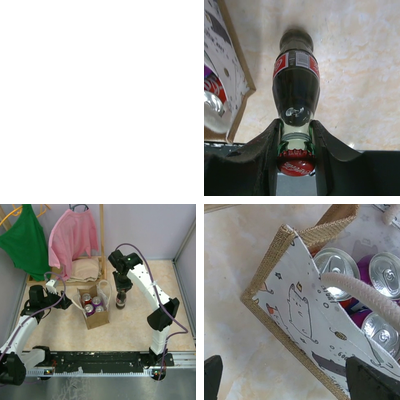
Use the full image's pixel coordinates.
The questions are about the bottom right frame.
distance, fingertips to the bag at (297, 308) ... 3.3 inches
